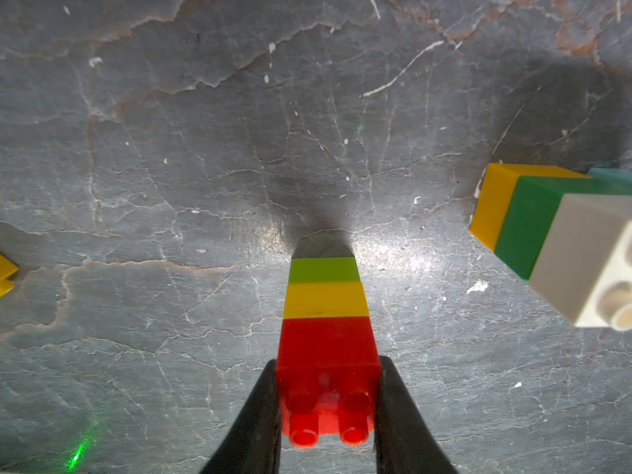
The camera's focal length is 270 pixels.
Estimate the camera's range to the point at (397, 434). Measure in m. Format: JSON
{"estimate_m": 0.063}

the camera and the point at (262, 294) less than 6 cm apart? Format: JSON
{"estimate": false}

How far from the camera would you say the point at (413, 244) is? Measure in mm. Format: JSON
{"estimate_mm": 126}

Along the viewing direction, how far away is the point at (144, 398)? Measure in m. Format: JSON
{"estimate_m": 0.173}

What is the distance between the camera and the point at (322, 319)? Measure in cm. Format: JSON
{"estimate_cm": 9.7}

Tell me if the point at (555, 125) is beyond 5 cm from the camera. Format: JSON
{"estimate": true}

